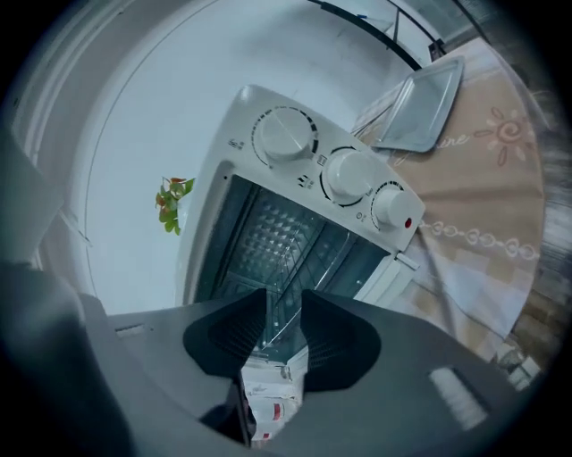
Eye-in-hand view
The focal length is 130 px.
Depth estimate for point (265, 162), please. approximately 10 centimetres
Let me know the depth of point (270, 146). approximately 9 centimetres
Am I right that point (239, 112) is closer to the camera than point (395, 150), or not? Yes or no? yes
